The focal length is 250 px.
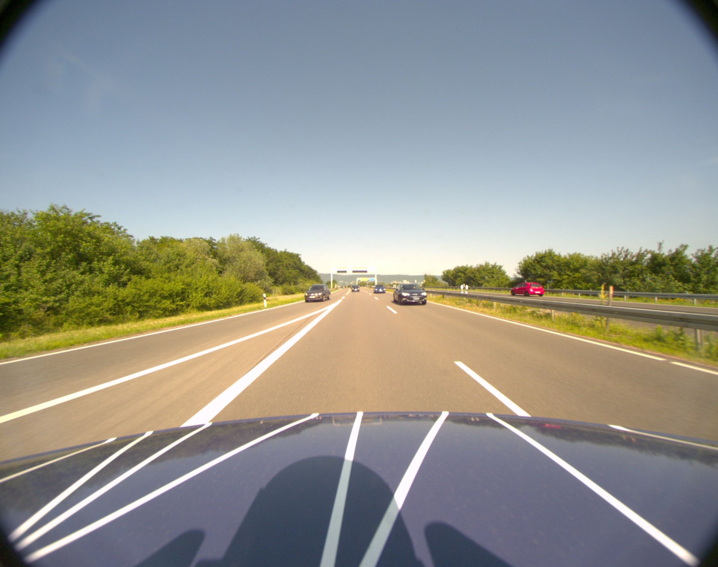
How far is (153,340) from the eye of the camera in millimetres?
8878

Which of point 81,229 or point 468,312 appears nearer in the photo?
point 468,312

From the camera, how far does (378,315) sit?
13.3 meters

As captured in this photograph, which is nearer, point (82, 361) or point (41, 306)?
point (82, 361)

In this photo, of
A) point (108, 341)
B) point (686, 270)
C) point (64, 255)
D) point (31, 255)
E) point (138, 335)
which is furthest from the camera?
point (686, 270)

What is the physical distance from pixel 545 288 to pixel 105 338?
106 ft

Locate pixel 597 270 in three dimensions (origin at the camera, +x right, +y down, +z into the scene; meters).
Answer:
(25.01, -1.64, 26.54)

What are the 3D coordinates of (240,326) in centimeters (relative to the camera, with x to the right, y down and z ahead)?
(-530, 178, 1117)

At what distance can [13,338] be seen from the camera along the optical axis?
9.84 m

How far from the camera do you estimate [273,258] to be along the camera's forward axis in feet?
194

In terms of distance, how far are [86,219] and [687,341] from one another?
25.5 meters

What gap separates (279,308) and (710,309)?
90.9ft

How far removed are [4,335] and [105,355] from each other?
24.3ft

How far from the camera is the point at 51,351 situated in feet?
25.1

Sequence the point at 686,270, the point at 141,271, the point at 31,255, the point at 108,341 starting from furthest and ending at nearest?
the point at 686,270, the point at 141,271, the point at 31,255, the point at 108,341

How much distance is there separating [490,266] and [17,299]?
59020 mm

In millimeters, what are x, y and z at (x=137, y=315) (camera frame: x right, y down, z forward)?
(-12768, 1652, 14429)

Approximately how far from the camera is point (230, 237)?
5301cm

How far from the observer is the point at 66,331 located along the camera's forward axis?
11.4 meters

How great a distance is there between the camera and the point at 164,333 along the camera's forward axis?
10365mm

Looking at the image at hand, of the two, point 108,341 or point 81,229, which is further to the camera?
point 81,229

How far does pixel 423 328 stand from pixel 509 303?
5145mm

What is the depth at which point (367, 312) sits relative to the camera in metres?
14.6
